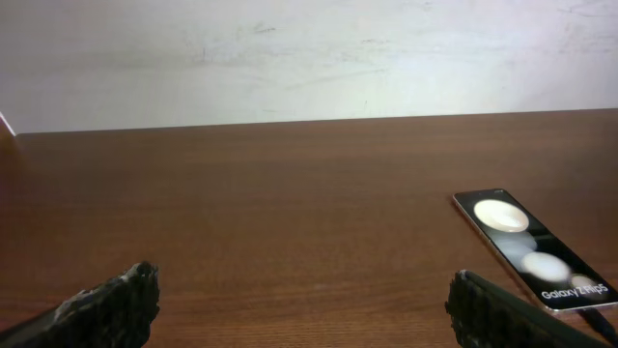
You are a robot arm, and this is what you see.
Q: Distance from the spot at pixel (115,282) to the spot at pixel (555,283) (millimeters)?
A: approx. 347mm
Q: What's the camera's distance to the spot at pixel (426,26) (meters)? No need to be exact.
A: approx. 0.54m
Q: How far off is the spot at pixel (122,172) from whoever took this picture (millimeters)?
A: approx. 485mm
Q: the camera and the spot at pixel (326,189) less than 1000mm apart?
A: yes
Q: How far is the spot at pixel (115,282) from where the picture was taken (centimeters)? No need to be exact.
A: approx. 8cm
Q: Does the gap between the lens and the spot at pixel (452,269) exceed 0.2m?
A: yes
